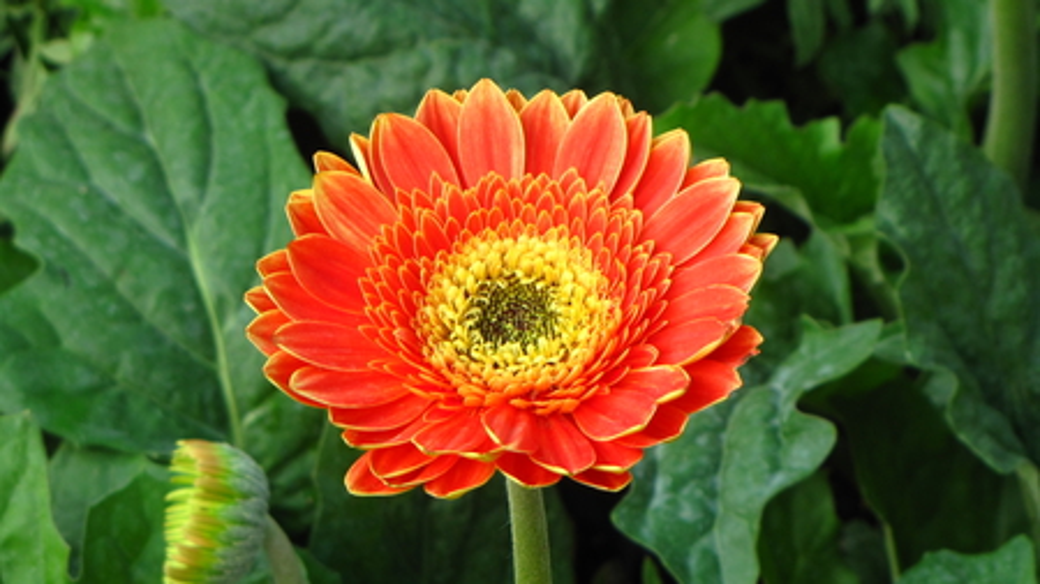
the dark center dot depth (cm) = 35.3
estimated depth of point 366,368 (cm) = 31.4
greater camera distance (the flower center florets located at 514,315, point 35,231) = point 35,231
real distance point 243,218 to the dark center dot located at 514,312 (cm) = 10.9
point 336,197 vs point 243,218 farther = point 243,218
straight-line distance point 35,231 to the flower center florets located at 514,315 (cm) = 14.0
